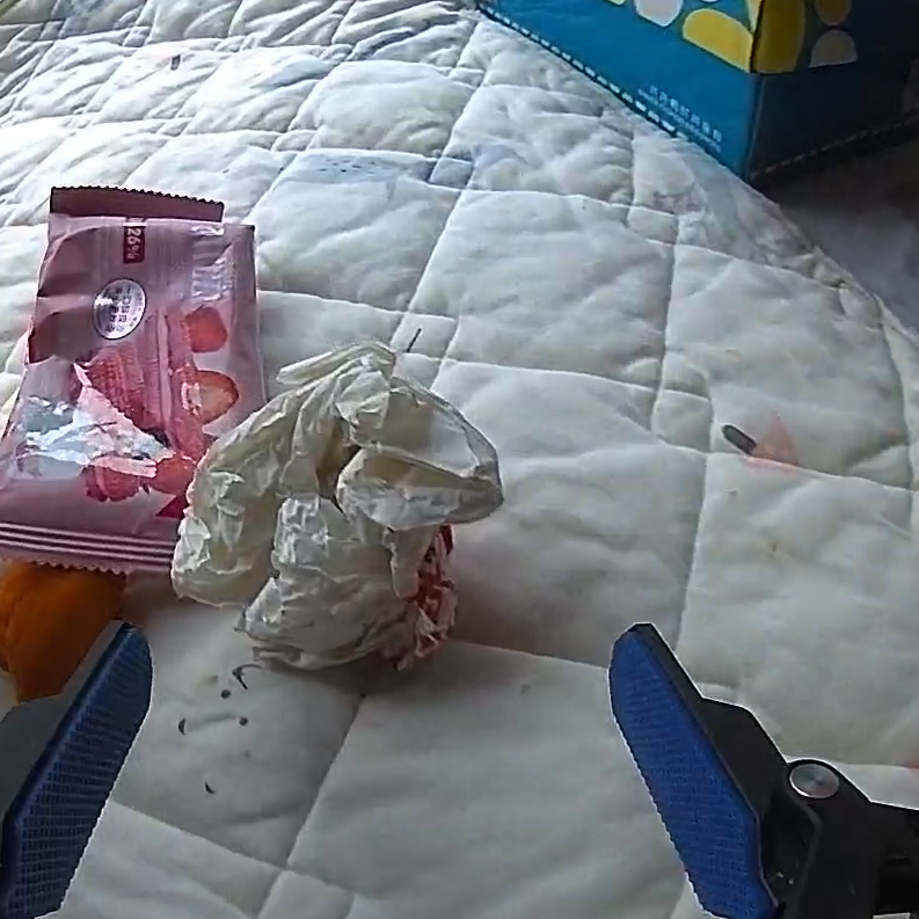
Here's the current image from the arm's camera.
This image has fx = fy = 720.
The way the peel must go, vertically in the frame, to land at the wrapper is up.
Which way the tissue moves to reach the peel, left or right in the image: left.
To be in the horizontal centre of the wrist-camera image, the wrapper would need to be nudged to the right.
